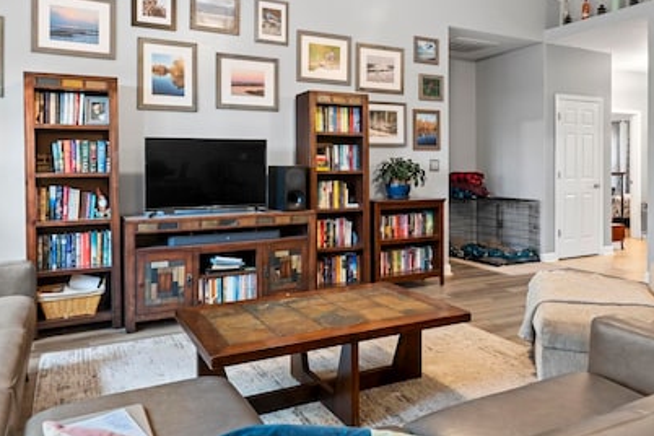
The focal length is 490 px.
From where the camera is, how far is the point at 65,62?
11.6 feet

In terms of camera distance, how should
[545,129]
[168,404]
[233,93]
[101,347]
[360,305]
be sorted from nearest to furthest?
[168,404] < [360,305] < [101,347] < [233,93] < [545,129]

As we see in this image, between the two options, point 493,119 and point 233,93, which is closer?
point 233,93

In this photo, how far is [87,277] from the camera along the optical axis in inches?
136

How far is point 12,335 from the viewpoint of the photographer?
2019mm

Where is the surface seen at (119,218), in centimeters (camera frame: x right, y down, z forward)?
(-145, 0, 340)

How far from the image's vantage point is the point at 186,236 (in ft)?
11.5

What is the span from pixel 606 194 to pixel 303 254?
460cm

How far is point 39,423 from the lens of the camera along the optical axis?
138 centimetres

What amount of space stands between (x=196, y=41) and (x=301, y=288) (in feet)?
7.17

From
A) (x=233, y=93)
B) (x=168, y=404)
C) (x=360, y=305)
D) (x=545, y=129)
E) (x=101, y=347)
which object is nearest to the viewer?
(x=168, y=404)

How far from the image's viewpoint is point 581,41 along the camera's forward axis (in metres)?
5.68

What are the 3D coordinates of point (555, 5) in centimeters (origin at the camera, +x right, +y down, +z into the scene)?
(273, -255, 574)

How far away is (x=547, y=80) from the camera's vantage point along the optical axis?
5787 millimetres

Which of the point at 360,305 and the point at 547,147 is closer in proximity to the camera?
the point at 360,305

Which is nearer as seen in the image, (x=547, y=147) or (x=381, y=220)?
(x=381, y=220)

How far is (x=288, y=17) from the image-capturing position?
13.9 feet

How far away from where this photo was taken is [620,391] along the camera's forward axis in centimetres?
153

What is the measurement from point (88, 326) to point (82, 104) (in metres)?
1.55

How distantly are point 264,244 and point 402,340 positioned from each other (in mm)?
1484

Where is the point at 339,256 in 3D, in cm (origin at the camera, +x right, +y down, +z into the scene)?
(11, 33, 443)

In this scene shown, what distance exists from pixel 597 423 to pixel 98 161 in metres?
3.40

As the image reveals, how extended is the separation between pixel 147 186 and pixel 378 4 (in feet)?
9.33
